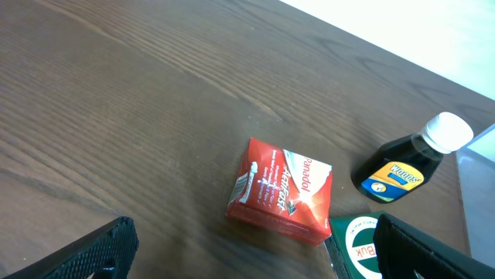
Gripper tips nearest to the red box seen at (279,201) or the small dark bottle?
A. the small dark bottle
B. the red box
B
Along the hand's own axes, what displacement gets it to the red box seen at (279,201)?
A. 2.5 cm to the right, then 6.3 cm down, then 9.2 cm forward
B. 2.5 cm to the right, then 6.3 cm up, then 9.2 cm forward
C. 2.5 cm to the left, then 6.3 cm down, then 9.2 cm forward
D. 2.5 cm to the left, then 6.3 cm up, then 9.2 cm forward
A
